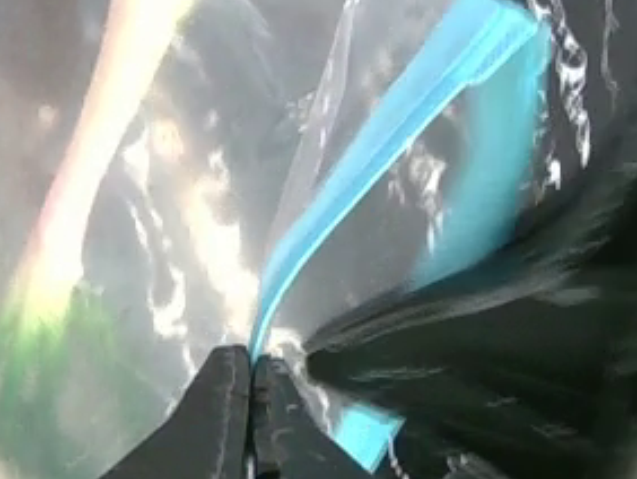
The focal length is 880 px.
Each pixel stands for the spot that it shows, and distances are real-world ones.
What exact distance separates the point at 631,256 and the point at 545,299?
0.020 m

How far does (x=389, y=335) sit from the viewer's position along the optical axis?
0.202 meters

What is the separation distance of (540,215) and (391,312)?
0.129 ft

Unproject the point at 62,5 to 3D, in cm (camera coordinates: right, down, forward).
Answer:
(-10.5, -9.6, 35.6)

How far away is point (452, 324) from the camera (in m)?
0.193

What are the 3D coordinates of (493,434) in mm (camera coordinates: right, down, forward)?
(39, 44, 199)

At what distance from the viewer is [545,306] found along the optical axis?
7.04 inches

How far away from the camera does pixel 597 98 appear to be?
60.3cm

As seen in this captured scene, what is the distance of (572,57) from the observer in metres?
0.585

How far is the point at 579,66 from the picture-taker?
0.590m

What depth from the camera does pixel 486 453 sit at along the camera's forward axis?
0.657 ft

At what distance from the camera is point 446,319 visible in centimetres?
19.3

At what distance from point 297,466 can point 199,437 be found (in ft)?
0.044

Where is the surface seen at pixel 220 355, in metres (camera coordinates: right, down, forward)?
(-0.015, 0.018, 0.134)

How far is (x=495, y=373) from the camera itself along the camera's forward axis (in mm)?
194
